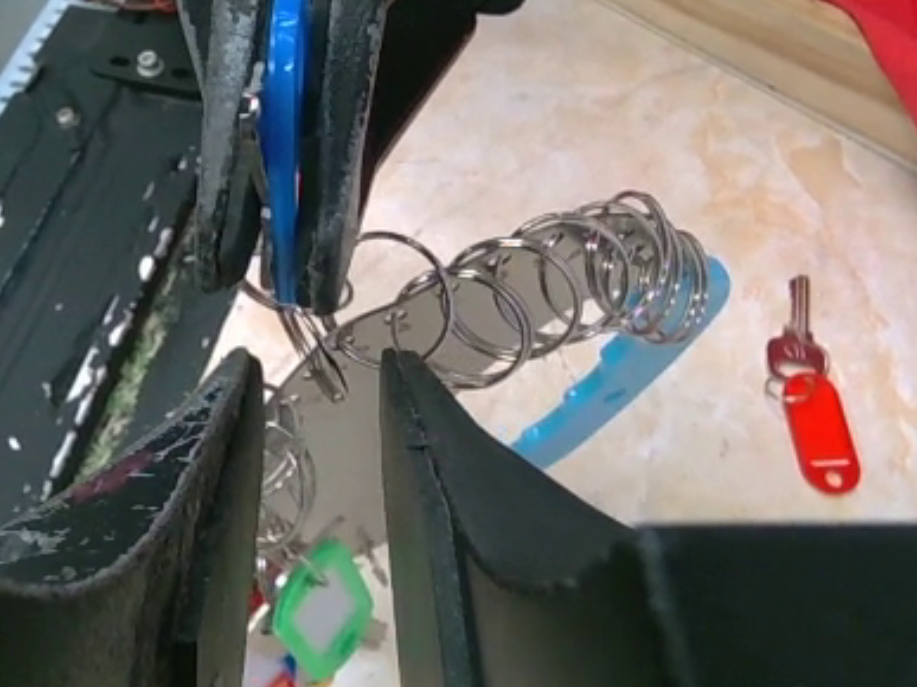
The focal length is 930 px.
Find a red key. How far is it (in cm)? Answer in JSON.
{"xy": [811, 401], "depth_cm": 36.9}
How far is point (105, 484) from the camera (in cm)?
9.0
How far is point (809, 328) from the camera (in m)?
0.386
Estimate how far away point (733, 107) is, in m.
0.451
